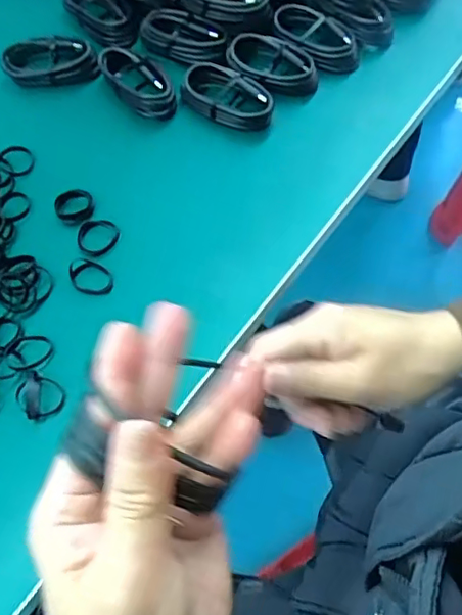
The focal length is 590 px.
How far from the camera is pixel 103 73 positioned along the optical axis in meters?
0.465

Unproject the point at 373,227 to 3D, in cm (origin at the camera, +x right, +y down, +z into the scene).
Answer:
(30.5, -17.1, 126.8)

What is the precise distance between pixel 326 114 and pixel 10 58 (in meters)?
0.250

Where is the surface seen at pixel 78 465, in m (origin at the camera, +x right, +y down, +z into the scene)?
(-0.055, 0.057, 0.215)

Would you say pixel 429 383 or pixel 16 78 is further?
pixel 16 78

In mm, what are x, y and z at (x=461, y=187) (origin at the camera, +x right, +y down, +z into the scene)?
(426, -221, 1095)

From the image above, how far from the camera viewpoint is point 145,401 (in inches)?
9.02

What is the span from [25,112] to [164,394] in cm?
31.9

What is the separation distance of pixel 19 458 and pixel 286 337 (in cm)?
17.4

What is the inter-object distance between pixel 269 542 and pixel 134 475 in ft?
2.608

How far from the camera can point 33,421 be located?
35.8 cm

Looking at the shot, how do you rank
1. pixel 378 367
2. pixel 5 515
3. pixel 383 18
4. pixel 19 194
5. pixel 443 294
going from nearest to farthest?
1. pixel 378 367
2. pixel 5 515
3. pixel 19 194
4. pixel 383 18
5. pixel 443 294

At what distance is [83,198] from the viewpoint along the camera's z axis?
423 millimetres

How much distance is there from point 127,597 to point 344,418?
0.185 metres

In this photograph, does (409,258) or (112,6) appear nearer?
(112,6)

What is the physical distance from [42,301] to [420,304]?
98.6 centimetres

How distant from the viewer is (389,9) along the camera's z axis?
479 mm

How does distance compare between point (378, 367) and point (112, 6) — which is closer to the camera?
point (378, 367)

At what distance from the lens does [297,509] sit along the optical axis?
0.941 m

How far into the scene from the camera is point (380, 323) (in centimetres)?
31.8

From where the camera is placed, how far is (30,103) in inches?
18.35

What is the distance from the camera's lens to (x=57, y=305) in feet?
1.296

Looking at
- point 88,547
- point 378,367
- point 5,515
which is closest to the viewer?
point 88,547
